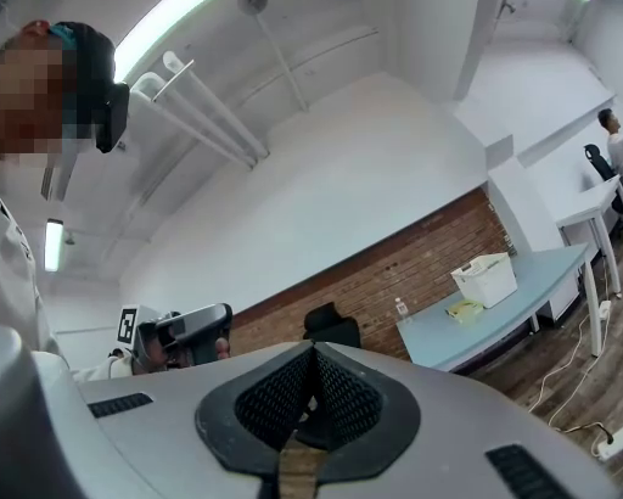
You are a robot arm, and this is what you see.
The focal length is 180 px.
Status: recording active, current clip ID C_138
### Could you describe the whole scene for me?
This is a tilted, wide-angle view of an indoor room with white walls, a strip of brick-patterned wall and a dark wood-look floor. A table with a white container on it stands near the wall, with a black chair nearby. Gripper parts fill the bottom of the view, and someone wearing a headset is partly visible on the left.

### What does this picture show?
It shows a room with white and brick-patterned walls, tables and chairs, seen at a tilt from a gripper-mounted camera, with people at the left and right edges.

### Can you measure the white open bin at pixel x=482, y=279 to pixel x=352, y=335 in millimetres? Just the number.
895

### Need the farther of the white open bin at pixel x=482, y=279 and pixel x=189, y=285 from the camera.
pixel x=189, y=285

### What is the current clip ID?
C_138

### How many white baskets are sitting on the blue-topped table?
There is one white basket on the table.

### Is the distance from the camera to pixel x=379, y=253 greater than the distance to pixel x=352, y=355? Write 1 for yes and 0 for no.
1

